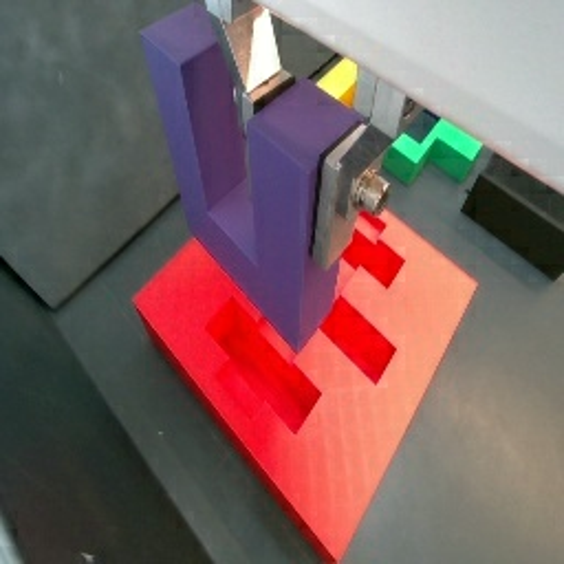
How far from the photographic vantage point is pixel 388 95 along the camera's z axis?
0.10 meters

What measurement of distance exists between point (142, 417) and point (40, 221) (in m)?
0.18

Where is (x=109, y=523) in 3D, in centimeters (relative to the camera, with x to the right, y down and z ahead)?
(-10.4, 11.2, 21.3)

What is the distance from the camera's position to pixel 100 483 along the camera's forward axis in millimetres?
233

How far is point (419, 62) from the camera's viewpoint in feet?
0.21

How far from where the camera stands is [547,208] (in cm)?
42.5

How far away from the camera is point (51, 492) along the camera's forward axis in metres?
0.19

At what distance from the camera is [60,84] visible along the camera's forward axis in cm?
35.0

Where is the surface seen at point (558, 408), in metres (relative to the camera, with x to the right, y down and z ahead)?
(0.277, 0.091, 0.334)

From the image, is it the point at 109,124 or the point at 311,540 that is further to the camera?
the point at 109,124

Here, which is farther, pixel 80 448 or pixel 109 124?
pixel 109 124

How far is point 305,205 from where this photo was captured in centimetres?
12.5

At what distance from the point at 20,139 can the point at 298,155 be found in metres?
0.34

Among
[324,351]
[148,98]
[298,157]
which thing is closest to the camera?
[298,157]

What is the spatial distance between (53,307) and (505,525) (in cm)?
45.3

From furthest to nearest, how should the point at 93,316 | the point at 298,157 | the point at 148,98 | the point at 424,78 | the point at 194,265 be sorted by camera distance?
the point at 148,98
the point at 93,316
the point at 194,265
the point at 298,157
the point at 424,78

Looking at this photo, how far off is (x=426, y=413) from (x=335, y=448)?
4.69 inches

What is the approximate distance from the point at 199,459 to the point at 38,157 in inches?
10.79

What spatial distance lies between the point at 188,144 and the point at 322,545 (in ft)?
0.70

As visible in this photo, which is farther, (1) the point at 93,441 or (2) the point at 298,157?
(1) the point at 93,441

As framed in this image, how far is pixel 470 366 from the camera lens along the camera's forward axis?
1.147 feet

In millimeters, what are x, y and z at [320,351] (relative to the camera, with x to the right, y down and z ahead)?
(39, 43, 294)

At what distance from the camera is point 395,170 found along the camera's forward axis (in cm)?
45.6
